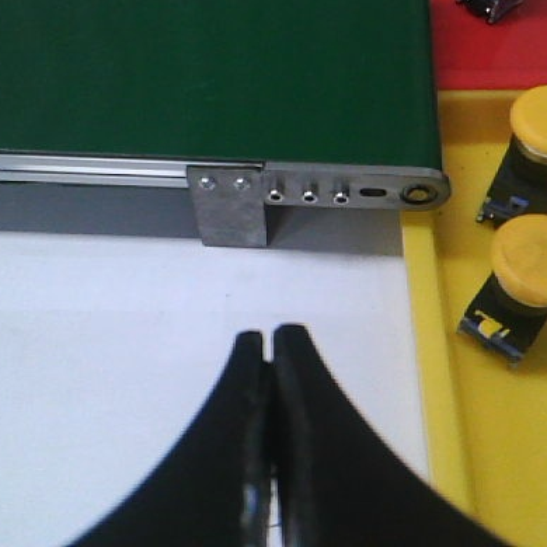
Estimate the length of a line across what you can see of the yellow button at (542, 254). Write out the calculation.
True span ≈ 3.7 cm
Opposite edges: (542, 215), (542, 306)
Apparent span = 306 − 215 = 91 px
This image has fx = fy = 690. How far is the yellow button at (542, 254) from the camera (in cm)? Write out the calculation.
Depth = focal length × true span ÷ apparent span = 690 × 3.7 ÷ 91 = 28.1 cm
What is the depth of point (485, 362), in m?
0.32
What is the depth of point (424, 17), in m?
0.34
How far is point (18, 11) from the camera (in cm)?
34.8
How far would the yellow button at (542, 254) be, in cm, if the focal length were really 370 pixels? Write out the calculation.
Depth = focal length × true span ÷ apparent span = 370 × 3.7 ÷ 91 = 15.0 cm
